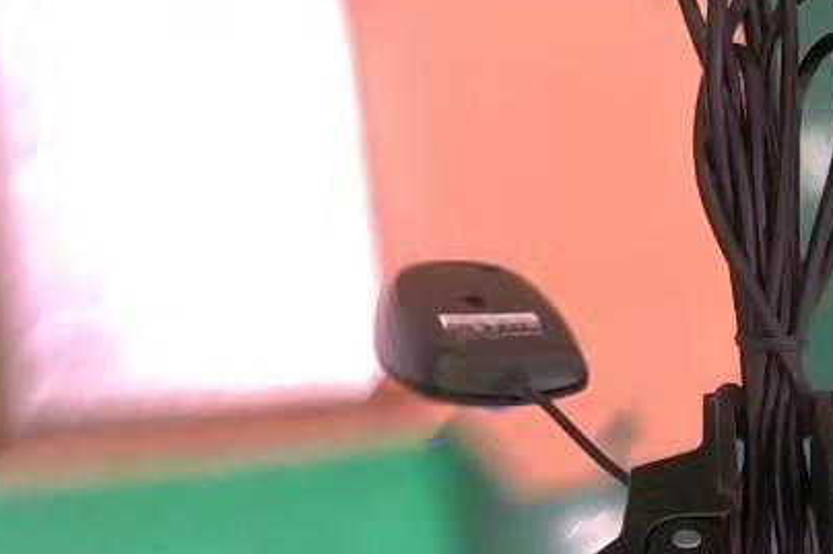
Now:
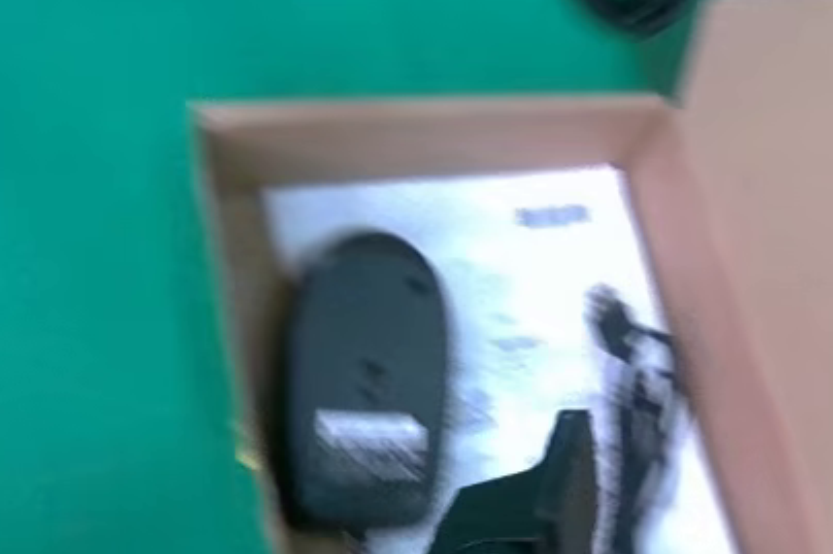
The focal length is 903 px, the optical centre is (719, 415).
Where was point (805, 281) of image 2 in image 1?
[462, 151]
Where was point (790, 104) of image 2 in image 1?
out of view
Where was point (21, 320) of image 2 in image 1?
out of view
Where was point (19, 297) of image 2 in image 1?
out of view
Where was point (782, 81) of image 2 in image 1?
out of view
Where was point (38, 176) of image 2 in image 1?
out of view
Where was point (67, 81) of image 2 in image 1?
out of view
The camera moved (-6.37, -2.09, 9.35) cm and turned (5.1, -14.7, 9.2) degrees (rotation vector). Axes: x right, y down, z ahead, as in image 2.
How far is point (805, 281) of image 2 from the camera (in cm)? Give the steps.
In image 1: (462, 151)
Lens distortion: small
Without the rotation = (462, 151) rotated by (-5.1, 14.7, -9.2) degrees = (672, 269)
Shift in x = 672 - 805 = -133 px
Pixels from centre = 672 - 719 = -47 px
Depth = (focal length * move right - pixels from centre * move ahead) / shift = (903 * (-6.37) - (-47) * 9.35) / (-133) = (-5752.11 - (-439.45)) / (-133) = -5312.66 / (-133) = 39.9 cm
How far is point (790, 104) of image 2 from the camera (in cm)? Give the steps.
In image 1: out of view, so can't triangulate
Depth ≈ 41.9 cm
